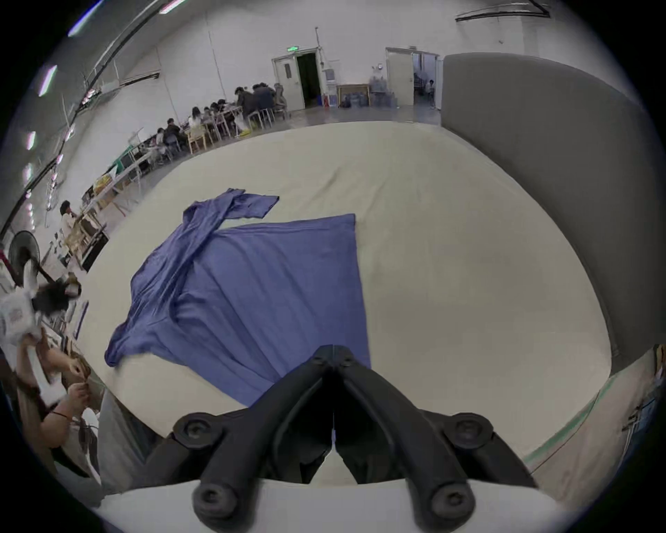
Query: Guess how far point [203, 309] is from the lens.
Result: 290 millimeters
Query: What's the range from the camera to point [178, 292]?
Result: 318 millimeters
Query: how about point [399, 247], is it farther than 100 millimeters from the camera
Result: yes
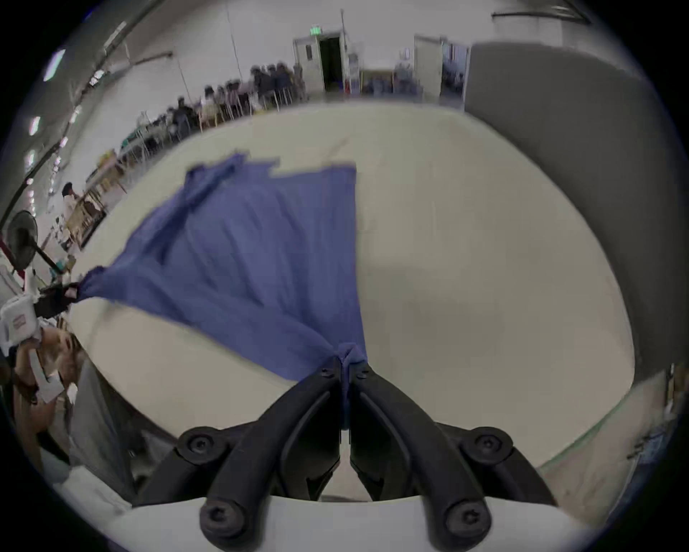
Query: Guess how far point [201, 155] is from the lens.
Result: 635 millimeters
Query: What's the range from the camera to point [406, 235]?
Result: 263 millimeters
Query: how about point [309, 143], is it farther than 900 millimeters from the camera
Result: no
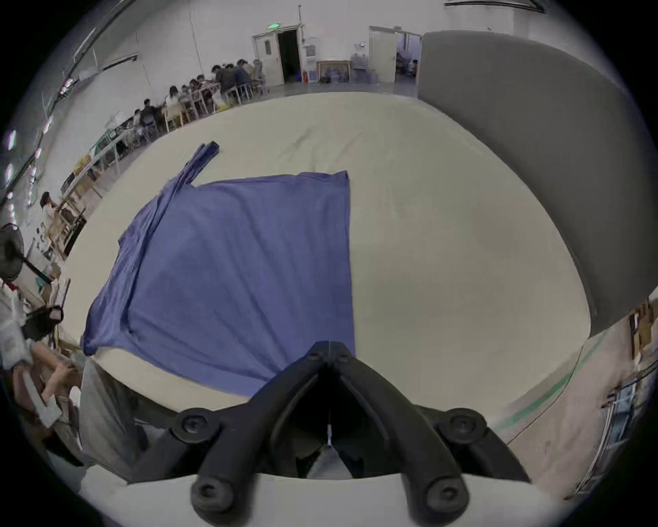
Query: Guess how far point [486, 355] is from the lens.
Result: 172 millimeters
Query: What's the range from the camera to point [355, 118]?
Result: 558 millimeters
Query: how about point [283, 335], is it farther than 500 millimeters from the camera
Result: no
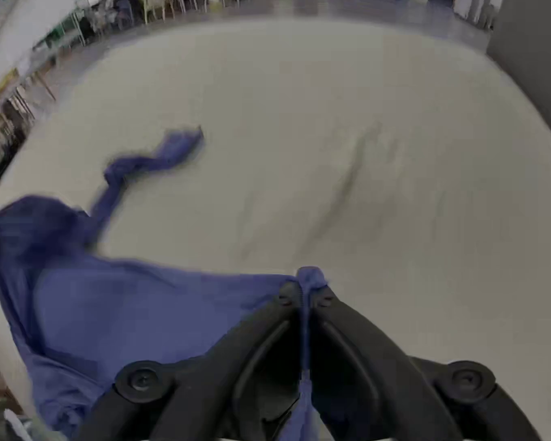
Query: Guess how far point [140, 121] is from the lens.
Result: 441 millimeters
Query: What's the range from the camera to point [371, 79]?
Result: 420 millimeters
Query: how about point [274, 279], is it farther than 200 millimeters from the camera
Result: yes
